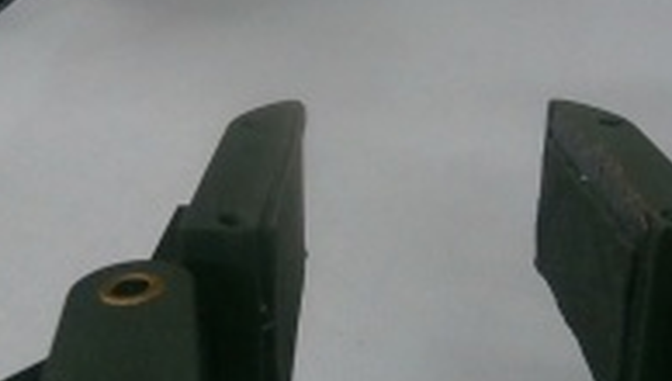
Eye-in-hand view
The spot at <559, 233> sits 10 centimeters from the camera.
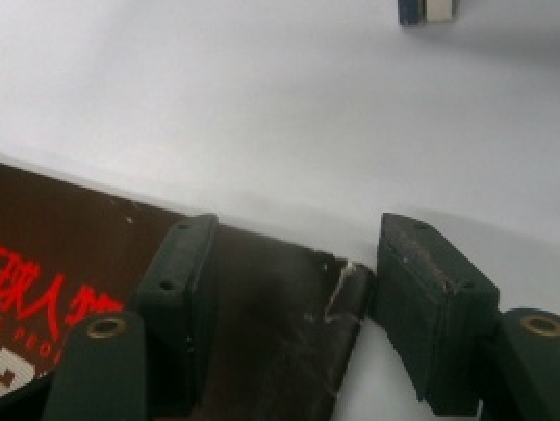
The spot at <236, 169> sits 14 centimeters from the camera.
